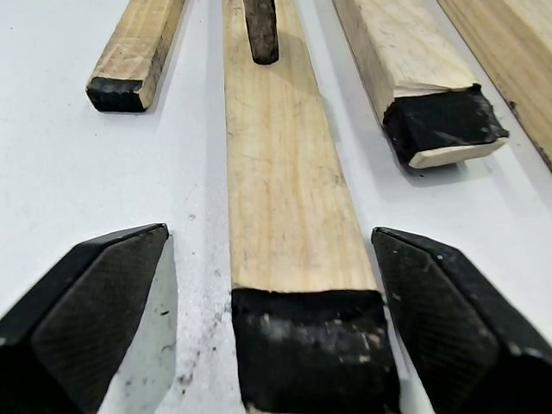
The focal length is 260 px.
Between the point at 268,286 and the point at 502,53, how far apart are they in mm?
165

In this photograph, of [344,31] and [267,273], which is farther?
[344,31]

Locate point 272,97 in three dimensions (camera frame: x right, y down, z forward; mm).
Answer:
(-2, -49, 104)

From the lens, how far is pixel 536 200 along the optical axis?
0.344ft

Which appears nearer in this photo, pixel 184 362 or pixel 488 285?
pixel 488 285

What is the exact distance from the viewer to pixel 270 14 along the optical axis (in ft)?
0.329

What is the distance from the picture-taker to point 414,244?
0.243ft

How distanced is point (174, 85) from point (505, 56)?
0.165 meters

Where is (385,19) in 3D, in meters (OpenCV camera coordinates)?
(0.049, -0.091, 0.118)

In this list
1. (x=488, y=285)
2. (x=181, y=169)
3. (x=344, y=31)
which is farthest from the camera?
(x=344, y=31)

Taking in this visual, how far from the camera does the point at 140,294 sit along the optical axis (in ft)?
0.273

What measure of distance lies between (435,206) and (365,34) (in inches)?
3.31

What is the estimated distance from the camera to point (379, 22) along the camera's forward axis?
117mm

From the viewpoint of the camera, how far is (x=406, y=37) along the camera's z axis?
111 millimetres

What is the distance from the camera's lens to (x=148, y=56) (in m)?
0.125

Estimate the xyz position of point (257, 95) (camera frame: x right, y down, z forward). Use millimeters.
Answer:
(-8, -50, 105)

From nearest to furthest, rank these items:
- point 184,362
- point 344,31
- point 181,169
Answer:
point 184,362
point 181,169
point 344,31

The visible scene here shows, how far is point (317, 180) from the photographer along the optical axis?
87 mm

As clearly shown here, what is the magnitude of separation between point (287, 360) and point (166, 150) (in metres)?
0.097

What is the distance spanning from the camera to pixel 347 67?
0.453ft

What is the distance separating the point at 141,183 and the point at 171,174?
12 mm

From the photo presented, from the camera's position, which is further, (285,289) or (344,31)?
(344,31)

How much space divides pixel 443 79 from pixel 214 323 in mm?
123
